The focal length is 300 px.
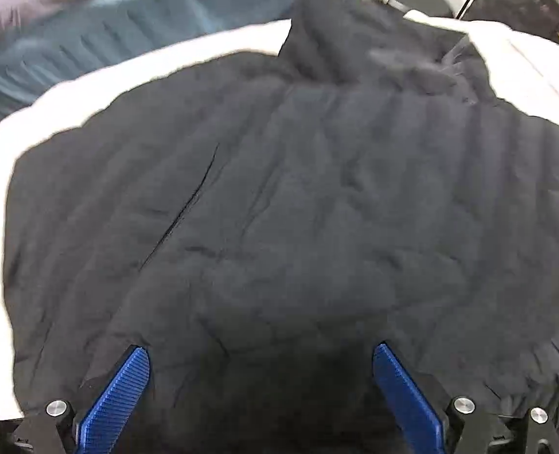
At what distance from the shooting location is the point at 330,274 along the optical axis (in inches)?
6.08

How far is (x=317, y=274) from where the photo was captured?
0.508 feet

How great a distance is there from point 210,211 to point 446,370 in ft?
0.52

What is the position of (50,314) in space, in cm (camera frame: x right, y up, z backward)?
(-15.4, -5.4, -15.1)

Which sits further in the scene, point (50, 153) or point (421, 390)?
point (50, 153)

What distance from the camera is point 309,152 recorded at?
0.18 m

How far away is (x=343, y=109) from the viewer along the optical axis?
0.643 ft

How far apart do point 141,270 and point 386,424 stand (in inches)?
6.34

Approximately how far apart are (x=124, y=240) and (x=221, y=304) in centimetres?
7.6

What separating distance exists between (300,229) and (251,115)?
9.3cm

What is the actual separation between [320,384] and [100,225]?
0.17m

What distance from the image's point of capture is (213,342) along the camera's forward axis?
0.467 feet

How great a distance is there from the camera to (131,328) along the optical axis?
145mm

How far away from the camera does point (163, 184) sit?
181 mm

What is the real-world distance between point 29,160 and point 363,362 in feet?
1.03

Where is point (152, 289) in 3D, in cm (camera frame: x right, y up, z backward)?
(-7.1, -3.4, -15.4)

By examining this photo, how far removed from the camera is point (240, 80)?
8.68 inches

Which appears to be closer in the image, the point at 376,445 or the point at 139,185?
the point at 376,445

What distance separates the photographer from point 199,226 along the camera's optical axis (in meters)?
0.17

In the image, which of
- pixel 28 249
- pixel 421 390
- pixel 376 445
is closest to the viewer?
pixel 421 390

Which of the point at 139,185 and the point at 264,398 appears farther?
the point at 139,185

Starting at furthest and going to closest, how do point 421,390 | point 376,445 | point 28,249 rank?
point 28,249 → point 376,445 → point 421,390

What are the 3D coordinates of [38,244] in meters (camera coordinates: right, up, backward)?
(-0.179, -0.007, -0.170)
